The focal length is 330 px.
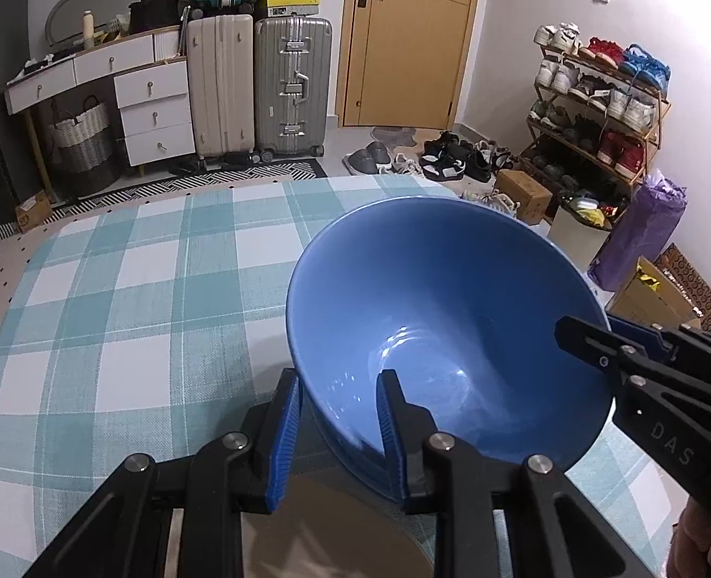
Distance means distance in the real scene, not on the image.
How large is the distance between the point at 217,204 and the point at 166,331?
0.22m

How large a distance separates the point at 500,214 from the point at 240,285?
251mm

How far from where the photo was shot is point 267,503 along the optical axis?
6.2 cm

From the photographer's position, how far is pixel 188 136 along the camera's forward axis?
1.25 meters

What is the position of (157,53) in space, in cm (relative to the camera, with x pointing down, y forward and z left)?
(-99.6, 92.3, 81.3)

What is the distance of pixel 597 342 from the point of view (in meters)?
0.13

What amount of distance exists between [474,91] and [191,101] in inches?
74.01

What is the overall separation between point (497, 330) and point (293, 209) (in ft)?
1.04

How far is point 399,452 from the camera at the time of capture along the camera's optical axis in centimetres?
7.5

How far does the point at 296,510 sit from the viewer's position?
16.9 centimetres

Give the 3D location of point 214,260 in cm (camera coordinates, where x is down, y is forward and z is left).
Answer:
(-3.2, 34.4, 15.7)

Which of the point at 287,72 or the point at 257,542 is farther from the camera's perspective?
the point at 287,72

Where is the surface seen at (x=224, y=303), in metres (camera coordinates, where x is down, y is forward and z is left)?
(0.014, 0.303, 0.128)

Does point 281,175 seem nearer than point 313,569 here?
No

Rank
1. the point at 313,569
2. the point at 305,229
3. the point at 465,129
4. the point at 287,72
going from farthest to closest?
the point at 465,129 → the point at 287,72 → the point at 305,229 → the point at 313,569

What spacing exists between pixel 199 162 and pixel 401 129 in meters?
1.35

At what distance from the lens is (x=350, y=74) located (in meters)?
1.72

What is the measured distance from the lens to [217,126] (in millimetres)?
1271

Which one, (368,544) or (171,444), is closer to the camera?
(368,544)

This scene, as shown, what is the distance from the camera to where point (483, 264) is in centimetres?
20.7

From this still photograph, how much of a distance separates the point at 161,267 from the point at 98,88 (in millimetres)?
1732

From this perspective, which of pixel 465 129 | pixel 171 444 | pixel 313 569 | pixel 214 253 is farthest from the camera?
pixel 465 129

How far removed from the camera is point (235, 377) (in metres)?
0.25
